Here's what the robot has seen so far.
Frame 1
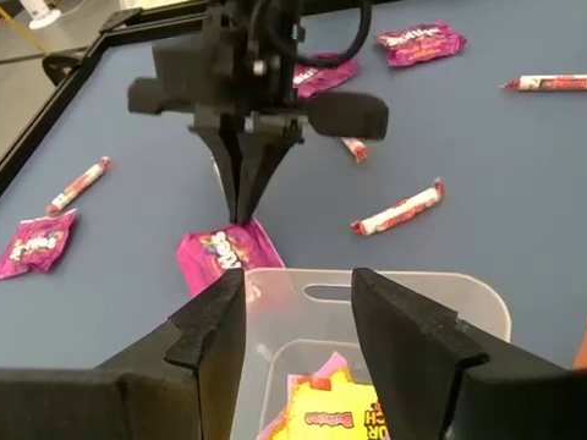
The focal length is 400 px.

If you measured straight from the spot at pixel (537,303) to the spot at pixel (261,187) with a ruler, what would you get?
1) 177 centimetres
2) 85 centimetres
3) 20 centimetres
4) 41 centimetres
3) 20 centimetres

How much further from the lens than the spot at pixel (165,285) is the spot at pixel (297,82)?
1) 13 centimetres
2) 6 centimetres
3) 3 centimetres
1) 13 centimetres

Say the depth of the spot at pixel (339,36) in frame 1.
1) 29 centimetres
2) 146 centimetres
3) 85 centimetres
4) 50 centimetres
4) 50 centimetres

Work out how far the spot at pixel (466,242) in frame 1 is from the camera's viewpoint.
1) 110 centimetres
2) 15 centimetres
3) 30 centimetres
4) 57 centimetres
3) 30 centimetres

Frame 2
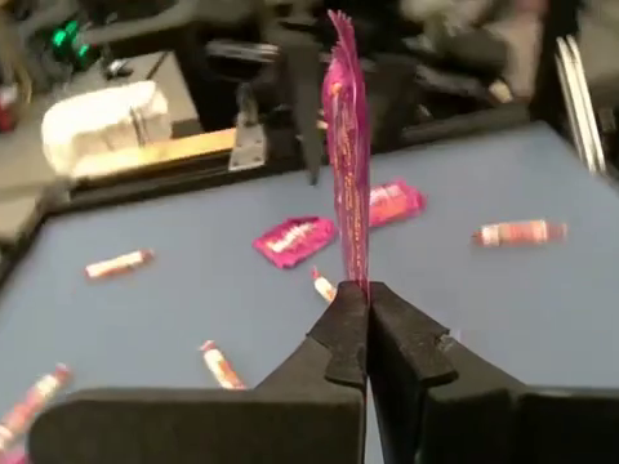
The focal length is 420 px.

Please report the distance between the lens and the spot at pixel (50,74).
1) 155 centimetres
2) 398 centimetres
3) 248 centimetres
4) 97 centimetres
2) 398 centimetres

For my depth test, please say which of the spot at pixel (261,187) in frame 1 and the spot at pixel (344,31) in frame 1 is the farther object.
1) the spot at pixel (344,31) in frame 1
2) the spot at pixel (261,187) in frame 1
1) the spot at pixel (344,31) in frame 1

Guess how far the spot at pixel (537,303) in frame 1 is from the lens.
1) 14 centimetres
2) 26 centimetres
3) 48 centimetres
2) 26 centimetres

